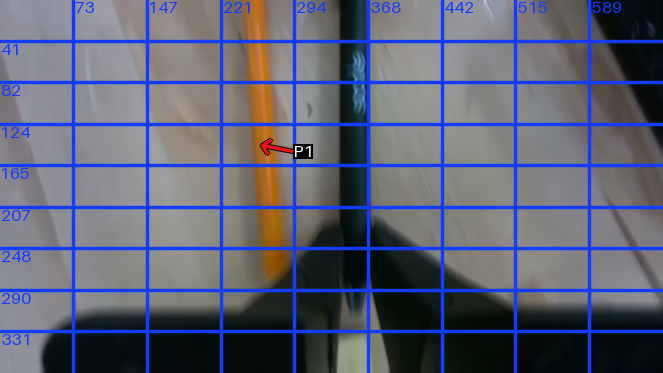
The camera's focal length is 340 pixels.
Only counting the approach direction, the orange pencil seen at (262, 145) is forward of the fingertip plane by 0.5 inches.
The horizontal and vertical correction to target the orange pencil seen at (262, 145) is 1.3 inches left and 1.1 inches up.
